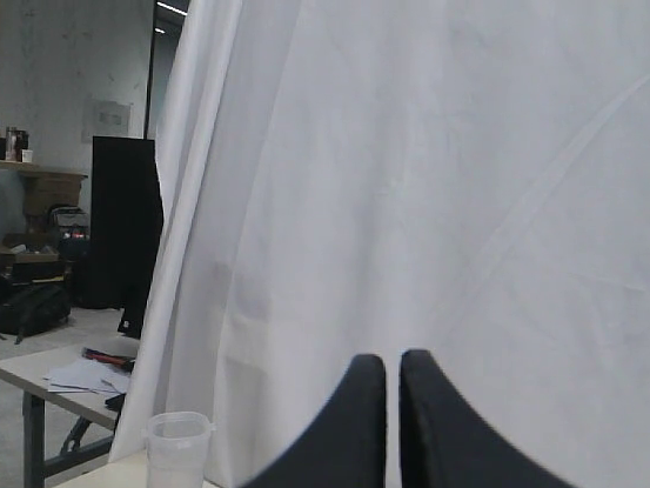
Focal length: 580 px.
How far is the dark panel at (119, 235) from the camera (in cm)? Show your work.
True size: about 37.3 cm
Opposite edges: (109, 306), (134, 139)
Size in pixels = sqrt((134 - 109)^2 + (306 - 139)^2) = 169 px
Depth = focal length * true size / size in pixels = 580 * 37.3 / 169 = 128.0 cm
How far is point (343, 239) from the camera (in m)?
0.83
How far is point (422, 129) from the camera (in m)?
0.77
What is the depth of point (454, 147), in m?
0.76
